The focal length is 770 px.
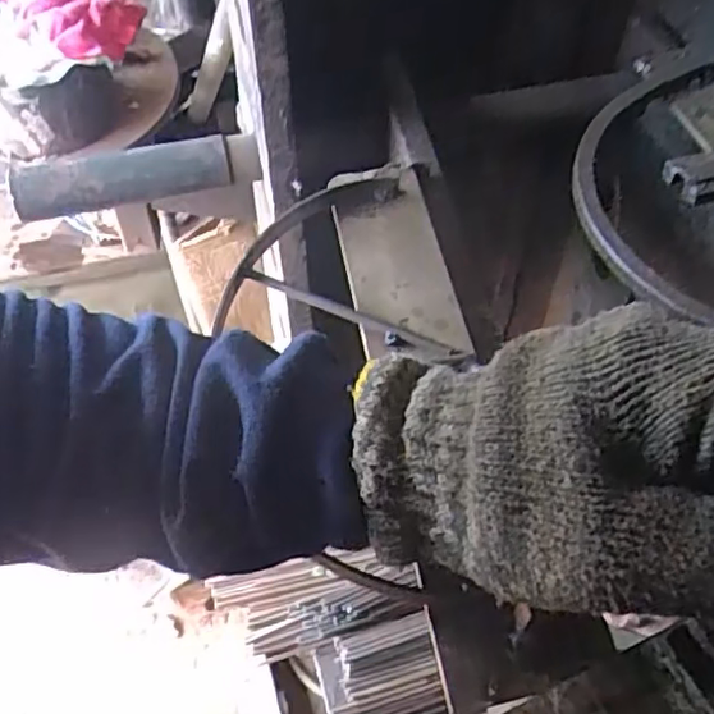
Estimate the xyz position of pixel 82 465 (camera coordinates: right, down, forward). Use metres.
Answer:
(-0.091, 0.036, 0.254)

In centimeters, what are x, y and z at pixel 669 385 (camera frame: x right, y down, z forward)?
(7.7, 0.7, 19.0)

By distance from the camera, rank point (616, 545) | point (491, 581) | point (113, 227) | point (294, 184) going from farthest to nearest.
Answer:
point (113, 227)
point (294, 184)
point (491, 581)
point (616, 545)

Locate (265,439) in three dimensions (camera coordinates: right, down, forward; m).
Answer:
(-0.028, 0.025, 0.234)

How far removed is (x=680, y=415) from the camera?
189mm

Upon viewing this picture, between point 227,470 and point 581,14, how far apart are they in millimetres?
506

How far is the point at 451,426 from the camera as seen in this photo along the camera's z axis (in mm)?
226

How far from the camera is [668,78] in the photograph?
0.484 m

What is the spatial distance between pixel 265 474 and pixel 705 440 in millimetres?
122

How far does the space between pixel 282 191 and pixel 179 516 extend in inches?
11.05

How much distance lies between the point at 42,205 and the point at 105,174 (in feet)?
0.149

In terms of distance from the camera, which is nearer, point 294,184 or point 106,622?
point 294,184

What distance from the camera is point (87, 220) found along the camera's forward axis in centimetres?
99.6

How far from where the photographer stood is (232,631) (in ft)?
3.977

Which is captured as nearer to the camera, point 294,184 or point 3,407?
point 3,407

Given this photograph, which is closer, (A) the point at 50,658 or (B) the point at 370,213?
(B) the point at 370,213

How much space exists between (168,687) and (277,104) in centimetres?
100.6

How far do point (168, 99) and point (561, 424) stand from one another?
602mm

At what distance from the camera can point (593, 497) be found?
193 mm

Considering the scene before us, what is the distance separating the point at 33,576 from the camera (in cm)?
127.0

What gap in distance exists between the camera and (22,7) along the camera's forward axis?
57.7 centimetres

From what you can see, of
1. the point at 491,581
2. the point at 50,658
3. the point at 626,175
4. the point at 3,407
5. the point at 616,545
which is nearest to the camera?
the point at 616,545

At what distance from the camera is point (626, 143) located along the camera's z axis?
0.587 m
